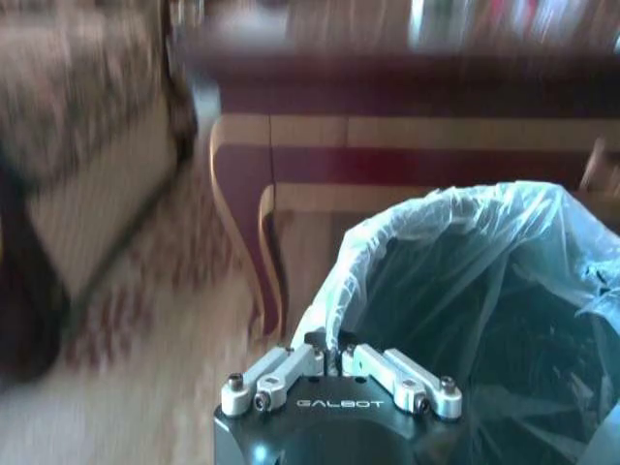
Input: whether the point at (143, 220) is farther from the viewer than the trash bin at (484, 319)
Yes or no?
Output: Yes
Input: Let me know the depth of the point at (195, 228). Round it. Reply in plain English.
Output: Maybe 45 inches.
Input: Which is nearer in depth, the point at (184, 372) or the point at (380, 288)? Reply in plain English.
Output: The nearer one is the point at (380, 288).
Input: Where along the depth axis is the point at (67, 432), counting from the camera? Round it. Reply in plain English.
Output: 27 inches, roughly.
